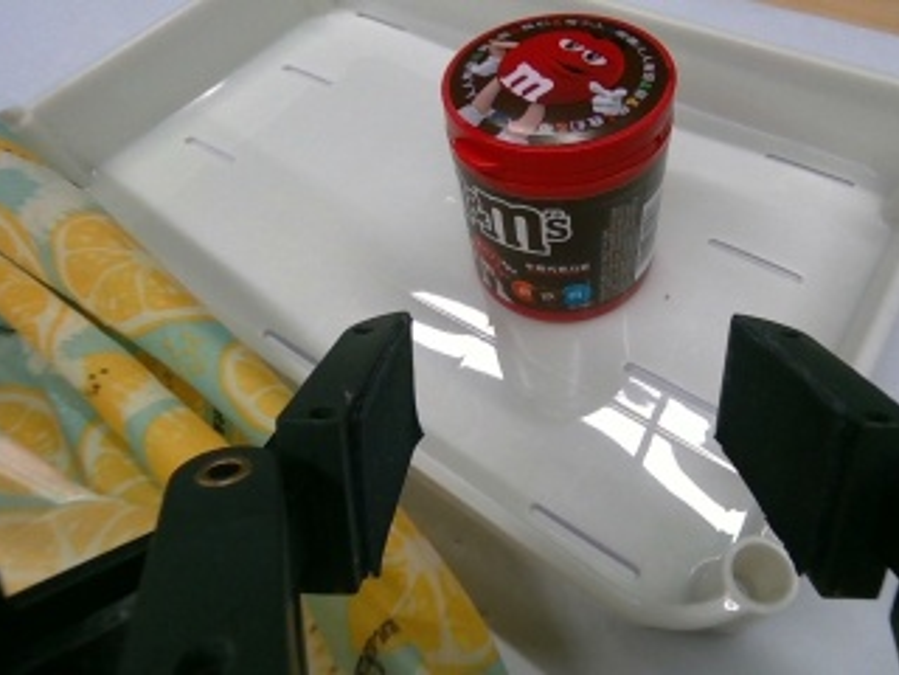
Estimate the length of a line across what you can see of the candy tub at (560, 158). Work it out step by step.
Real span: about 5.8 cm
Edges: (456, 167), (664, 167)
Span in the image = 664 - 456 = 208 px
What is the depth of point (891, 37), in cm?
29.0
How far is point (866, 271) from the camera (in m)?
0.21
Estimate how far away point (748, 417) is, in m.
0.09
